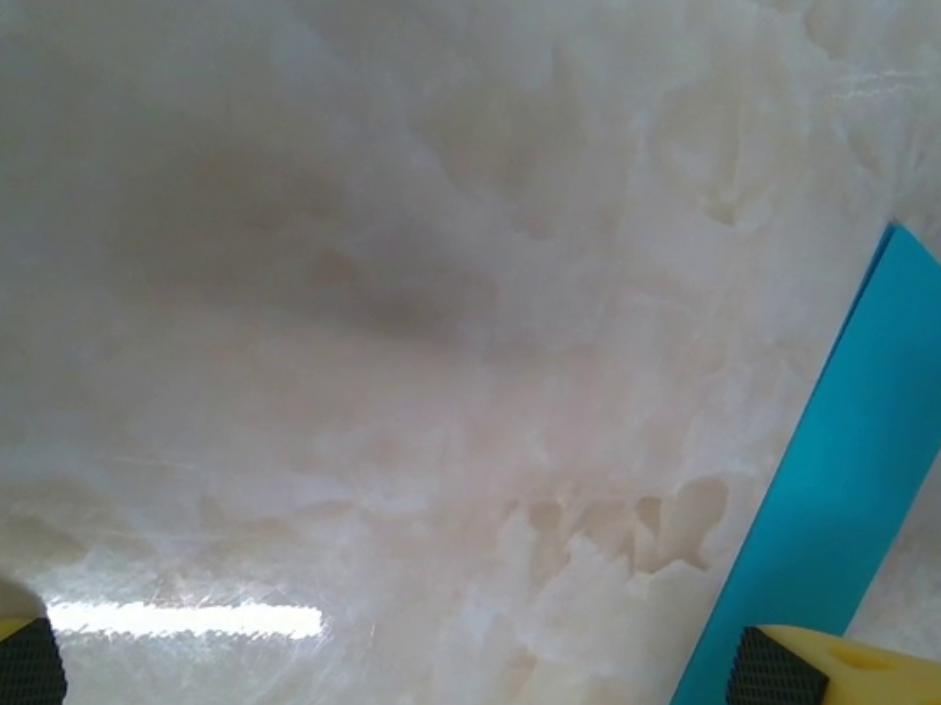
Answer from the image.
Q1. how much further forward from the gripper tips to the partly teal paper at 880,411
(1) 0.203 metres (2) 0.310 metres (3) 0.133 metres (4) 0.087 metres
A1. (3) 0.133 metres

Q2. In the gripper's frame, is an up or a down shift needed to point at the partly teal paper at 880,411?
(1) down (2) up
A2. (1) down

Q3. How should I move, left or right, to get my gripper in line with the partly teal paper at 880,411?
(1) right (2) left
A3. (1) right

